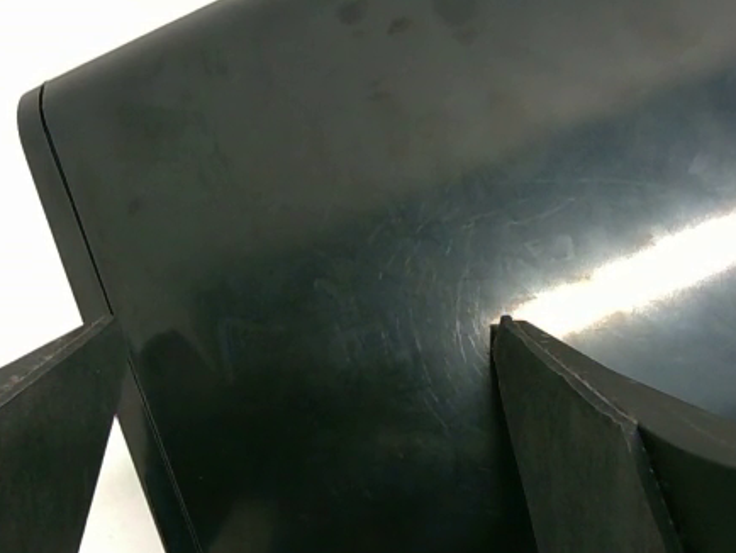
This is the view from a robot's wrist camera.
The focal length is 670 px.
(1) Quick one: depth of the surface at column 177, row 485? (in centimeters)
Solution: 15.9 centimeters
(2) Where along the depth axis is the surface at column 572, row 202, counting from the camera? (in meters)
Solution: 0.162 meters
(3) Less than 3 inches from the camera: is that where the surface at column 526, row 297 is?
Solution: No
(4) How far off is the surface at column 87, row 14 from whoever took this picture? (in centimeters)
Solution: 38.2 centimeters
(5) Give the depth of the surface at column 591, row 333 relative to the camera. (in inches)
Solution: 6.2 inches
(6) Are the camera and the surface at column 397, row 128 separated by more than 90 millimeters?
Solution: Yes
